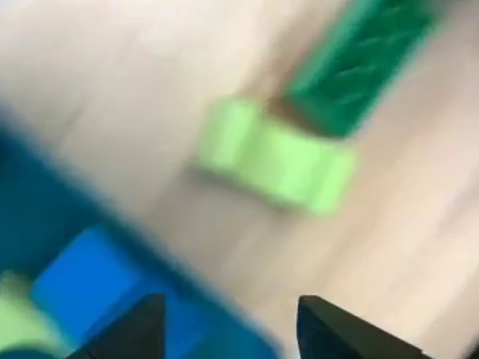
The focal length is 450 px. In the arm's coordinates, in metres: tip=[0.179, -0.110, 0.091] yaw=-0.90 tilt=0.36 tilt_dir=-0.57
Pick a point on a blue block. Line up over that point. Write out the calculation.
Blue block: at (84, 283)
Going straight down, the gripper lands at: (130, 233)
Error right in the picture: about -0.027 m
Error up in the picture: about -0.003 m
Picture right, in the arm's axes = (cos(yaw), sin(yaw)) = (cos(-0.90), sin(-0.90)) = (0.622, -0.783)
Picture up, in the arm's axes = (-sin(yaw), cos(yaw)) = (0.783, 0.622)
Move = error right * picture right + error up * picture up = -0.027 * (0.622, -0.783) + (-0.003) * (0.783, 0.622) = (-0.019, 0.019) m
New position = tip + move = (0.179, -0.110) + (-0.019, 0.019) = (0.160, -0.091) m
Distance to move = sqrt((-0.019)^2 + 0.019^2) = 0.027 m
Already lined up (within 0.02 m)? 0.027 >= 0.02, so no
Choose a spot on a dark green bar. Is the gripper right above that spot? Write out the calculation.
Dark green bar: at (364, 52)
Going straight down, the gripper lands at: (130, 233)
Error right in the picture: about 0.096 m
Error up in the picture: about 0.076 m
Picture right, in the arm's axes = (cos(yaw), sin(yaw)) = (cos(-0.90), sin(-0.90)) = (0.622, -0.783)
Picture up, in the arm's axes = (-sin(yaw), cos(yaw)) = (0.783, 0.622)
Move = error right * picture right + error up * picture up = 0.096 * (0.622, -0.783) + 0.076 * (0.783, 0.622) = (0.119, -0.028) m
New position = tip + move = (0.179, -0.110) + (0.119, -0.028) = (0.298, -0.138) m
Distance to move = sqrt(0.119^2 + (-0.028)^2) = 0.122 m
Lined up (within 0.02 m)? 0.122 >= 0.02, so no
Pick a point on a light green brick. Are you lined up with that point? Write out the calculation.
Light green brick: at (277, 157)
Going straight down, the gripper lands at: (130, 233)
Error right in the picture: about 0.063 m
Error up in the picture: about 0.031 m
Picture right, in the arm's axes = (cos(yaw), sin(yaw)) = (cos(-0.90), sin(-0.90)) = (0.622, -0.783)
Picture up, in the arm's axes = (-sin(yaw), cos(yaw)) = (0.783, 0.622)
Move = error right * picture right + error up * picture up = 0.063 * (0.622, -0.783) + 0.031 * (0.783, 0.622) = (0.063, -0.030) m
New position = tip + move = (0.179, -0.110) + (0.063, -0.030) = (0.242, -0.140) m
Distance to move = sqrt(0.063^2 + (-0.030)^2) = 0.070 m
Lined up (within 0.02 m)? 0.070 >= 0.02, so no
